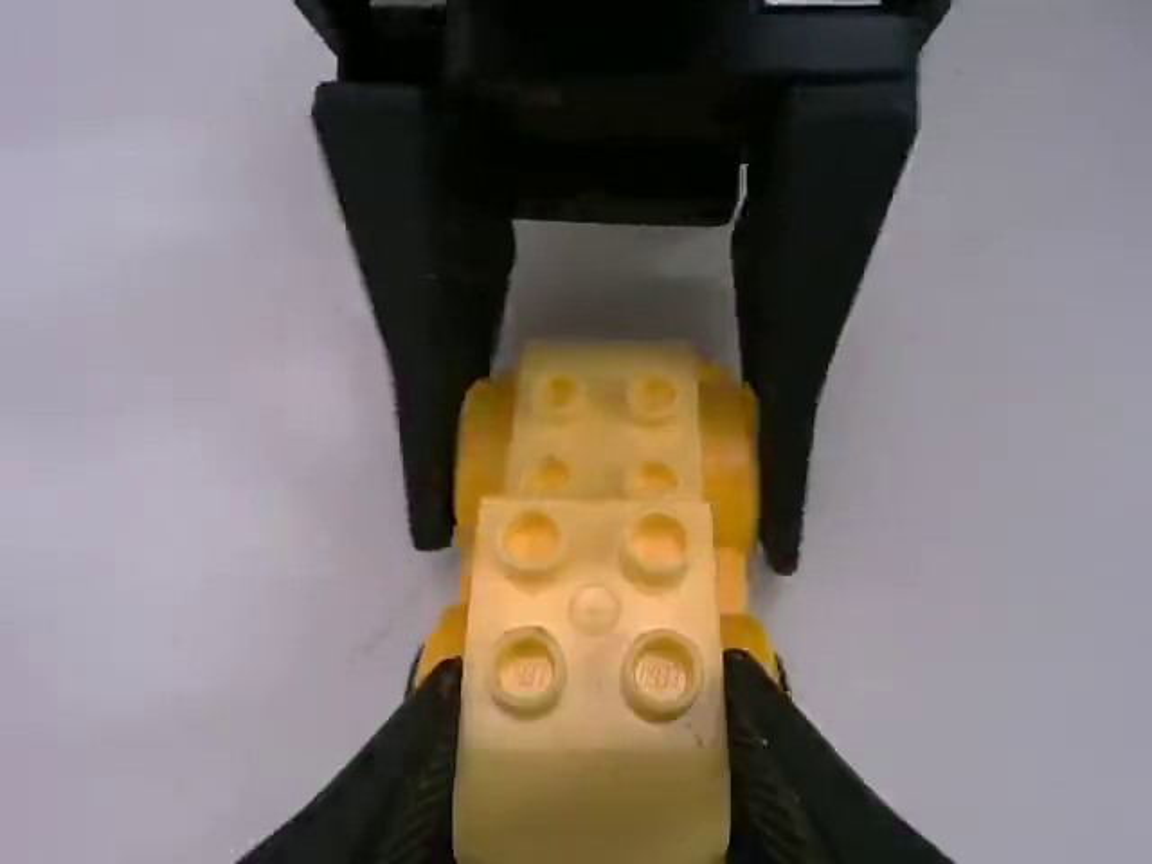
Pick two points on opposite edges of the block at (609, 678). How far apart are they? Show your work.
Real size ≈ 3.2 cm
Endpoints: (465, 678), (720, 678)
Size in the image = 720 - 465 = 255 px
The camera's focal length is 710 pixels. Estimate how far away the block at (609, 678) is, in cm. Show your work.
Distance = focal length * real size / size in the image = 710 * 3.2 / 255 = 8.9 cm
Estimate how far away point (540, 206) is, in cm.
15.7
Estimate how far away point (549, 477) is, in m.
0.116
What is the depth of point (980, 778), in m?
0.127
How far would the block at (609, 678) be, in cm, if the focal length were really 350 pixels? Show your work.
Distance = focal length * real size / size in the image = 350 * 3.2 / 255 = 4.4 cm
